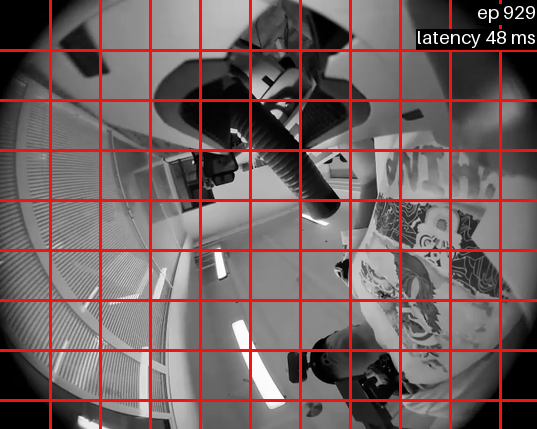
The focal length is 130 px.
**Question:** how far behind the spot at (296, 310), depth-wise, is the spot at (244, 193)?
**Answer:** 232 cm

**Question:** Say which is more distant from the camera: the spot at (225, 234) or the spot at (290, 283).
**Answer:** the spot at (225, 234)

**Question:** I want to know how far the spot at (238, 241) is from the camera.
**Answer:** 449 cm

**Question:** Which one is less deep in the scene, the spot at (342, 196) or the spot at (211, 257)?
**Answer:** the spot at (211, 257)

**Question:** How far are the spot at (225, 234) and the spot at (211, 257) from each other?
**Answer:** 104 cm

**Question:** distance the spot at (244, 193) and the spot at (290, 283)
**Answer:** 323 cm

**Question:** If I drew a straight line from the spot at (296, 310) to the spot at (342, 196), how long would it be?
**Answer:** 422 cm

